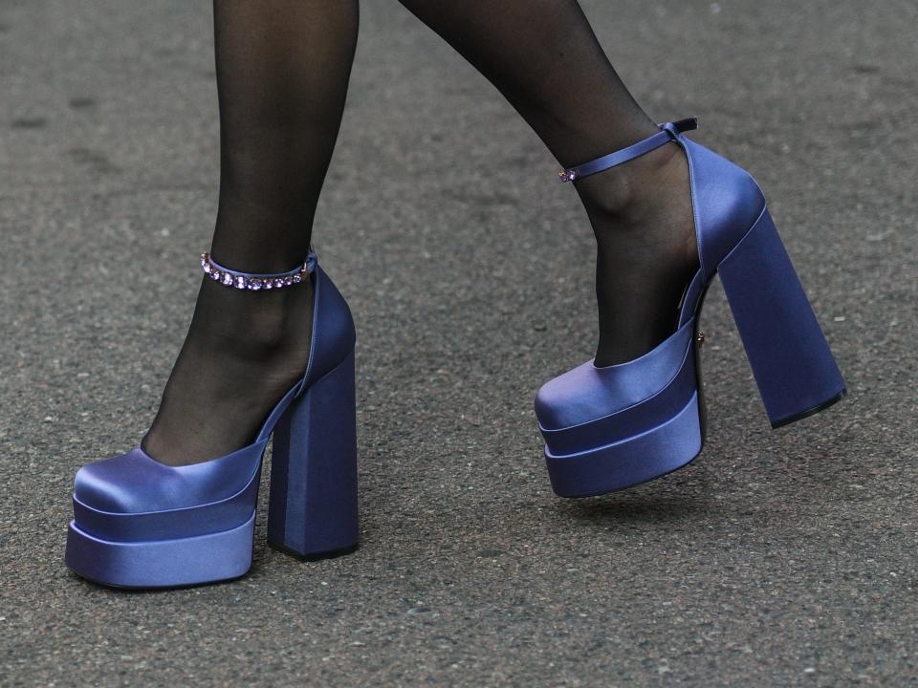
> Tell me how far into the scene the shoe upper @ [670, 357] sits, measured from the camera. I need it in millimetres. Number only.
1491
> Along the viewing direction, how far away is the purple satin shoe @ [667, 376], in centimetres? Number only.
149.0
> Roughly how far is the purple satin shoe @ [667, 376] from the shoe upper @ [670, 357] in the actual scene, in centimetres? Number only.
1.4
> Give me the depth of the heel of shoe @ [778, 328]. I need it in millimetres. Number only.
1493
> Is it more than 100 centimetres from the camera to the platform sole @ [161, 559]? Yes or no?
Yes
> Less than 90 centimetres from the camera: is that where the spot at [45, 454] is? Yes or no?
No
